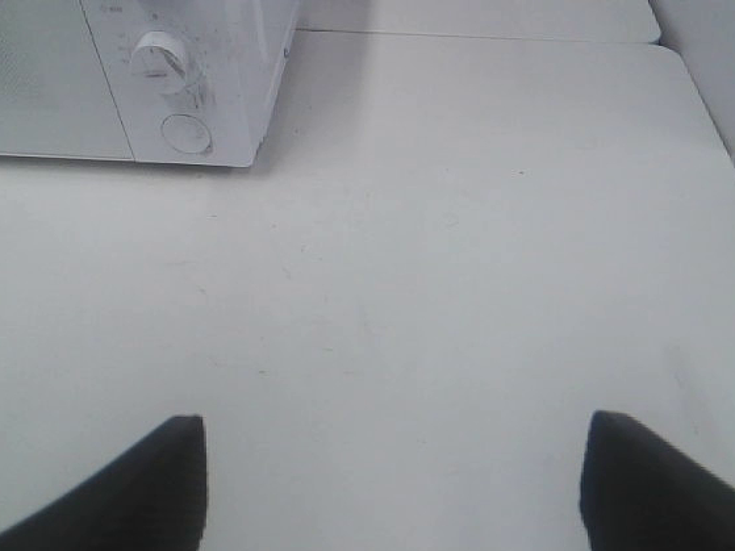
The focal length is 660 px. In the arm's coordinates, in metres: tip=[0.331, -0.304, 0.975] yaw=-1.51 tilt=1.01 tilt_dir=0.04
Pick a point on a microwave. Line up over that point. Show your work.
Microwave: at (96, 79)
Where the gripper would land: below the image
Error right in the image: about -0.196 m
Error up in the image: about 0.352 m
Image right, in the arm's axes = (cos(yaw), sin(yaw)) = (cos(-1.51), sin(-1.51)) = (0.061, -0.998)
Image up, in the arm's axes = (-sin(yaw), cos(yaw)) = (0.998, 0.061)
Move = error right * image right + error up * image up = -0.196 * (0.061, -0.998) + 0.352 * (0.998, 0.061) = (0.339, 0.217) m
Goal = tip + move = (0.331, -0.304) + (0.339, 0.217) = (0.670, -0.087) m
Distance to move = sqrt(0.339^2 + 0.217^2) = 0.403 m
Lined up already (within 0.02 m)? 0.403 >= 0.02, so no
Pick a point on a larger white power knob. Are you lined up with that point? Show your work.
Larger white power knob: at (163, 62)
Where the gripper would land: below the image
Error right in the image: about -0.140 m
Error up in the image: about 0.332 m
Image right, in the arm's axes = (cos(yaw), sin(yaw)) = (cos(-1.51), sin(-1.51)) = (0.061, -0.998)
Image up, in the arm's axes = (-sin(yaw), cos(yaw)) = (0.998, 0.061)
Move = error right * image right + error up * image up = -0.140 * (0.061, -0.998) + 0.332 * (0.998, 0.061) = (0.323, 0.160) m
Goal = tip + move = (0.331, -0.304) + (0.323, 0.160) = (0.654, -0.144) m
Distance to move = sqrt(0.323^2 + 0.160^2) = 0.360 m
Lined up (within 0.02 m)? 0.360 >= 0.02, so no
